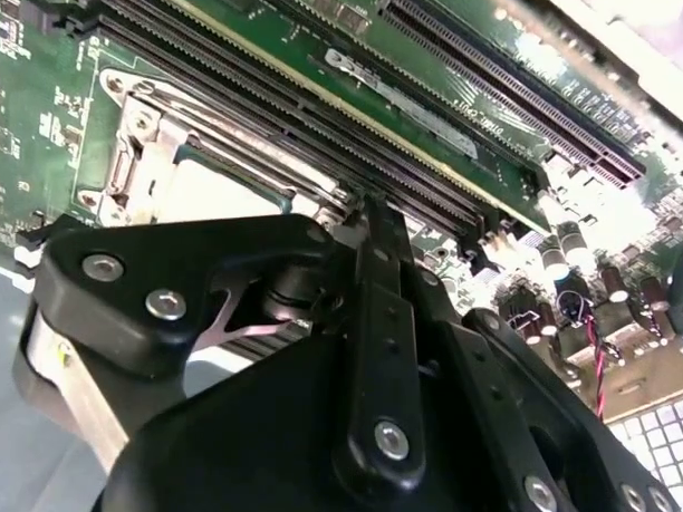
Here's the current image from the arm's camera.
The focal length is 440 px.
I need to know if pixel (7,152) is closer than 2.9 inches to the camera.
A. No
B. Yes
A
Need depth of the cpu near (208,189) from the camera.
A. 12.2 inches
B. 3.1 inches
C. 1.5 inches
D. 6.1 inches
D
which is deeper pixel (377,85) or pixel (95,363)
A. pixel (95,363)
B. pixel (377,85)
B
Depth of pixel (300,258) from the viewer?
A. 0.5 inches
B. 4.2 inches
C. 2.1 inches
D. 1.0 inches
B
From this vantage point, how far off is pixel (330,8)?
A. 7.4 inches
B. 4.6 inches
B
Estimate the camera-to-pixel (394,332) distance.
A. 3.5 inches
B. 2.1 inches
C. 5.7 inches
A
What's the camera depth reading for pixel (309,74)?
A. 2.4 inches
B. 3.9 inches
B
